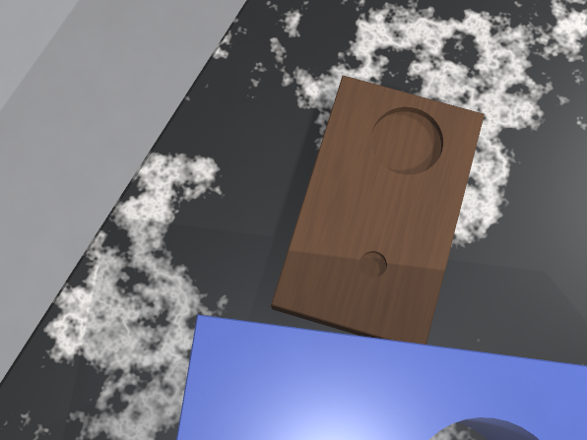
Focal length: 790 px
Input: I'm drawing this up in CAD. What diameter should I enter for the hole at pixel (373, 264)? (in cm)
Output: 1.2
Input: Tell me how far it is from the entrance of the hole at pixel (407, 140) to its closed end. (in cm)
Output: 0.5
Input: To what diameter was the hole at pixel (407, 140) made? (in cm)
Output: 3.3
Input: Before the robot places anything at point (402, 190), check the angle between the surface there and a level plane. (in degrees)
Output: 0
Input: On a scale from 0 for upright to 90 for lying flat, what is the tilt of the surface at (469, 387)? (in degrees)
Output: 90
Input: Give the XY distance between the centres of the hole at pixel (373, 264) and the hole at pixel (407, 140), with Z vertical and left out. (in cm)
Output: 6.1
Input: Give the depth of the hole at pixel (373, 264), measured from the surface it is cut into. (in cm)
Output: 0.4
